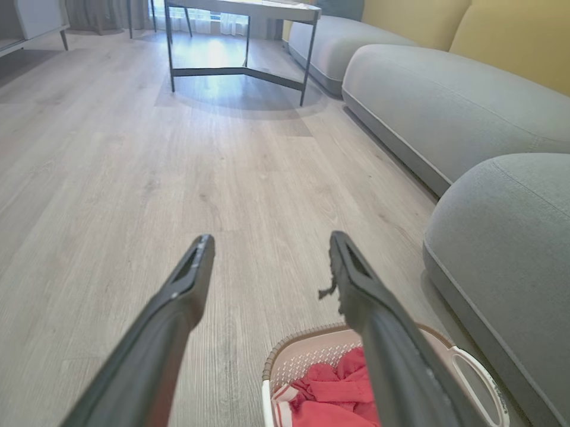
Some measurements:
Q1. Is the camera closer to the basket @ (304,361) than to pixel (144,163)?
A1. Yes

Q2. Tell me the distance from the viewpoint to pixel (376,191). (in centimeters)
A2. 103 cm

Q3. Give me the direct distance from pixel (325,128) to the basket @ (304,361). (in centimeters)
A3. 119 cm

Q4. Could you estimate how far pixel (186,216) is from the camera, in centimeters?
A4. 81 cm

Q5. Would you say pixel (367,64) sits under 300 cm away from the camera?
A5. Yes

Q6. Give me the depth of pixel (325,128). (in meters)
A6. 1.43 m

